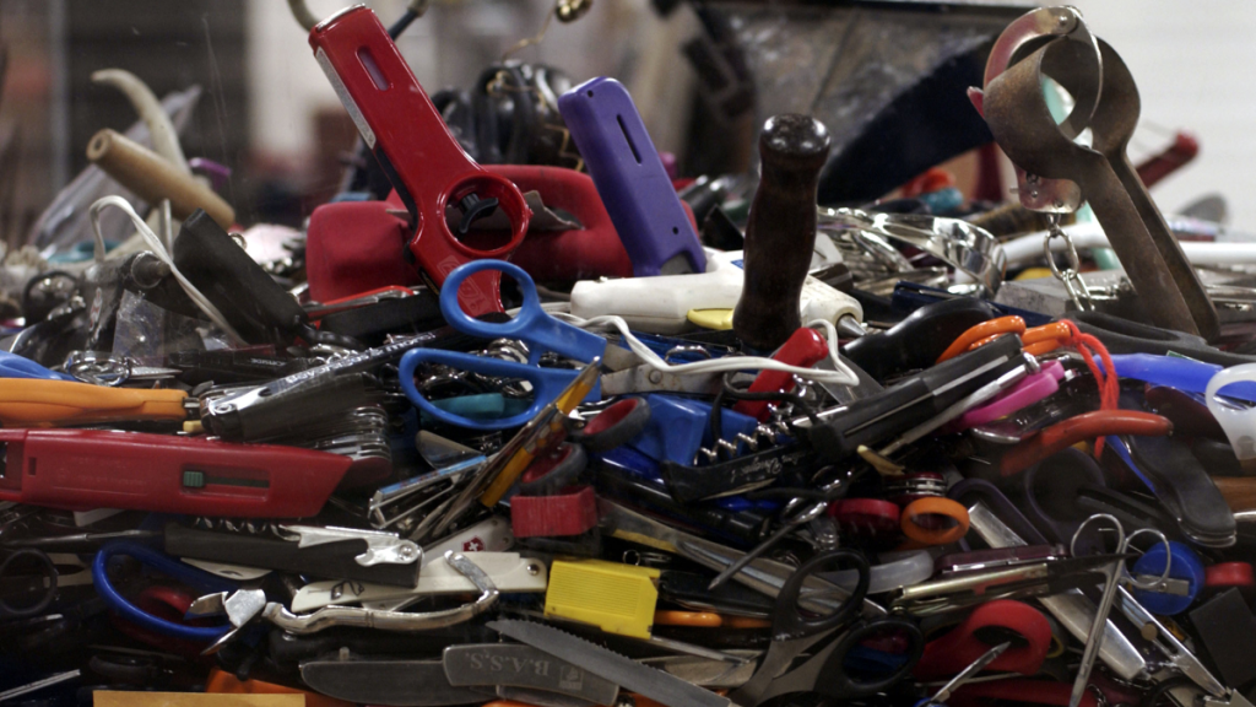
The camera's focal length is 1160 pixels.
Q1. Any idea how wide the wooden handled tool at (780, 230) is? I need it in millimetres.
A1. ~28 mm

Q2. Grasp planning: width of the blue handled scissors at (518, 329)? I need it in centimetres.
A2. ~7.1 cm

